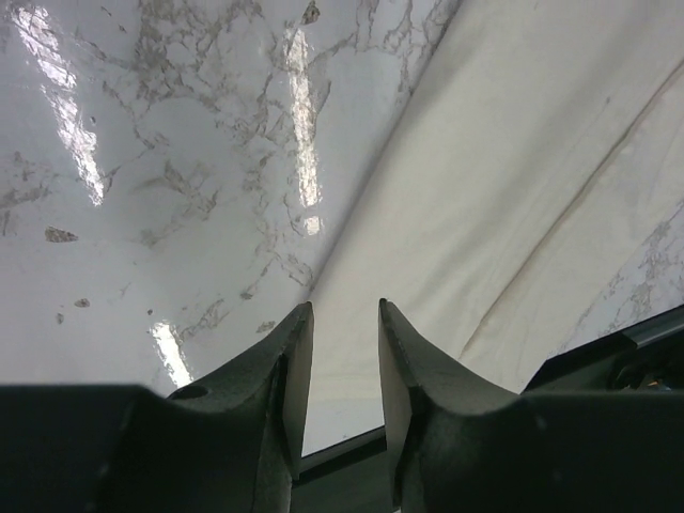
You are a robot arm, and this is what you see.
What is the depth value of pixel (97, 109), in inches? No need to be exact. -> Roughly 6 inches.
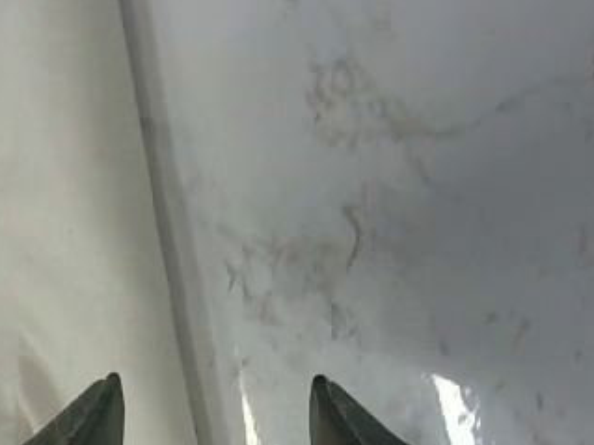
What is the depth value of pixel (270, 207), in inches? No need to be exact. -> Roughly 7 inches.
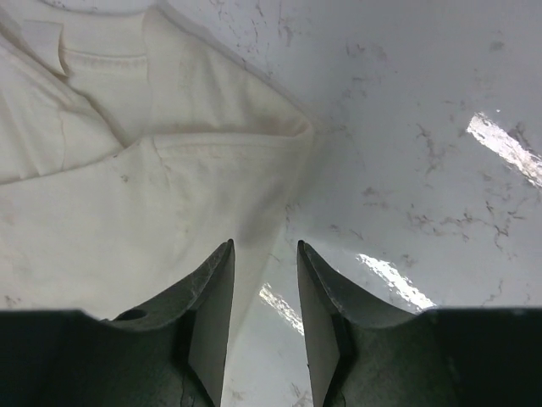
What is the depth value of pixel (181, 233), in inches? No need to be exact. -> Roughly 7 inches.
